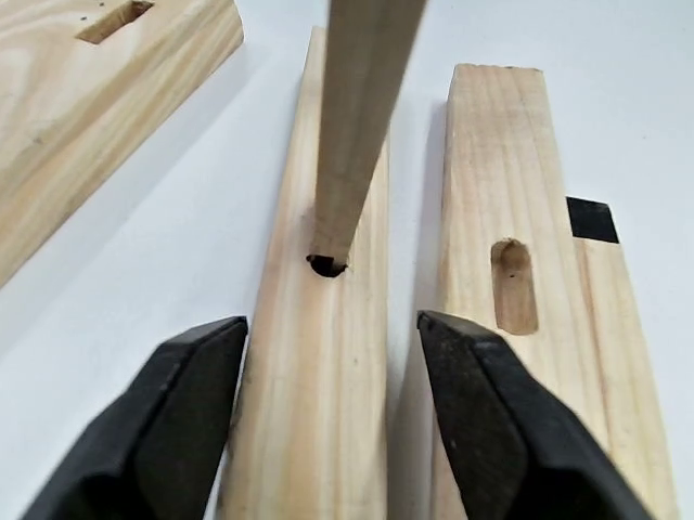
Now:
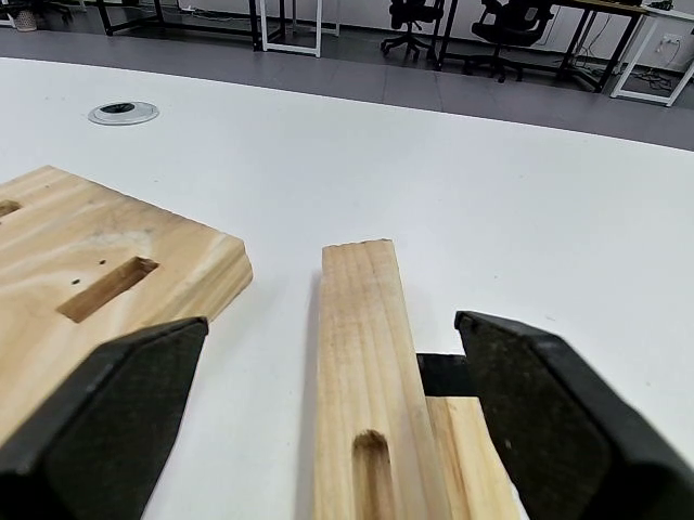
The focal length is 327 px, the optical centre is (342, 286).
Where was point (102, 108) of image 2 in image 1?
out of view
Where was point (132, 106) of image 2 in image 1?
out of view
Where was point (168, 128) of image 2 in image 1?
out of view
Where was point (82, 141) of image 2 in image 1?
out of view
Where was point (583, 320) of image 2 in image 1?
out of view
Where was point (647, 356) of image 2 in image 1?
out of view
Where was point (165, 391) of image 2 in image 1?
on the gripper
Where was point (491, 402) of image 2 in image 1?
on the gripper
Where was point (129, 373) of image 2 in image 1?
on the gripper
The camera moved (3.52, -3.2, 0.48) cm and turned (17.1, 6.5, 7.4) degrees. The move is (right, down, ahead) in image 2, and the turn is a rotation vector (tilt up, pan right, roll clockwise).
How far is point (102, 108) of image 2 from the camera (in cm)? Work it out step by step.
Match in image 1: out of view, so can't triangulate
Depth by eye ~ 30.9 cm
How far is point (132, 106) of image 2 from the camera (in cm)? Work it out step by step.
Match in image 1: out of view, so can't triangulate
Depth by eye ~ 31.4 cm
